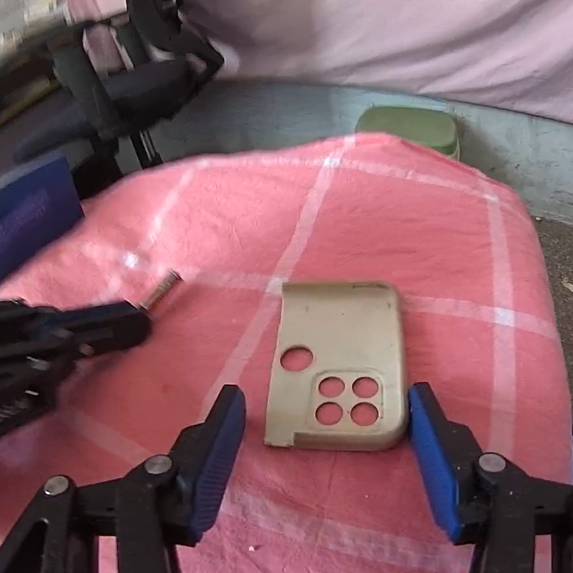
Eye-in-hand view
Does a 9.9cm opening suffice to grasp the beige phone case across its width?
Yep
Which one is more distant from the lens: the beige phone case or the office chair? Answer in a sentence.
I think the office chair.
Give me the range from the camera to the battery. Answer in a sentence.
Its depth is about 17.1cm.
